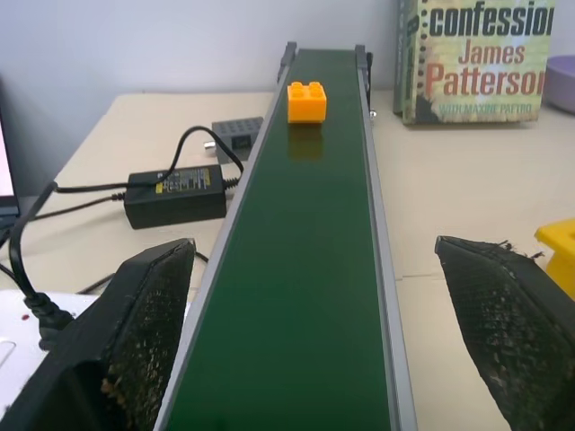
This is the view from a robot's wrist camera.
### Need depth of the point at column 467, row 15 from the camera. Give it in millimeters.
433 millimeters

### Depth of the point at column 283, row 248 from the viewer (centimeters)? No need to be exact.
20 centimeters

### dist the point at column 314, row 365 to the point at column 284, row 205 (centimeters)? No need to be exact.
11 centimeters

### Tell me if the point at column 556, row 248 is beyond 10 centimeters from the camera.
yep

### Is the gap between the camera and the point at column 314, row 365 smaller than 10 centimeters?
nope

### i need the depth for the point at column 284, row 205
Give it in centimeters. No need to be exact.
23 centimeters

